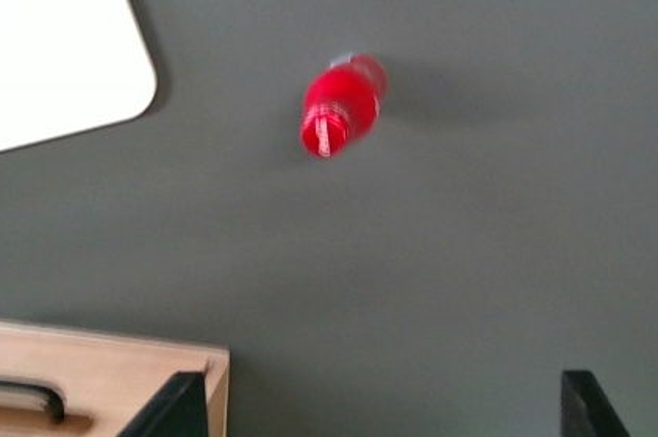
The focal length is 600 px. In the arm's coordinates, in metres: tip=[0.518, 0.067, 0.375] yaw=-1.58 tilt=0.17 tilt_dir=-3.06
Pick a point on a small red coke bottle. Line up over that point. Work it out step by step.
Small red coke bottle: at (343, 97)
Going straight down, the gripper lands at: (397, 110)
Error right in the image ~ -0.030 m
Error up in the image ~ 0.037 m
Image right, in the arm's axes = (cos(yaw), sin(yaw)) = (cos(-1.58), sin(-1.58)) = (-0.009, -1.000)
Image up, in the arm's axes = (-sin(yaw), cos(yaw)) = (1.000, -0.009)
Move = error right * image right + error up * image up = -0.030 * (-0.009, -1.000) + 0.037 * (1.000, -0.009) = (0.037, 0.030) m
Target = tip + move = (0.518, 0.067) + (0.037, 0.030) = (0.555, 0.097) m
Length of the move = sqrt(0.037**2 + 0.030**2) = 0.048 m
Already lined up (within 0.02 m)? 0.048 >= 0.02, so no
